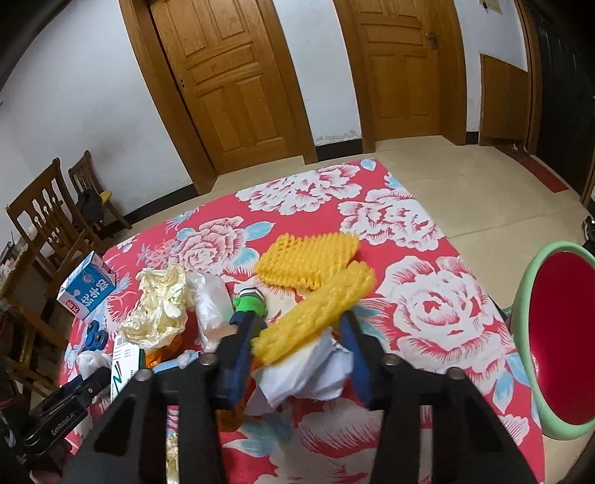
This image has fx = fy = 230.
From this vantage point, how far off is the surface at (235, 276)? 0.22 metres
Which is further into the scene, the surface at (226, 114) or the surface at (127, 206)? the surface at (127, 206)
0.8 metres: is the surface at (212, 98) farther than that from the camera? Answer yes or no. yes
What's the z-distance of the surface at (448, 105) from the camera? 1.29 metres
Could you estimate how far the surface at (250, 126) is from the camera? 1.56 metres
The surface at (267, 152) is how far from the camera? 1.72 metres
Now find how far the surface at (127, 206) is from the surface at (250, 126). 1.39 metres
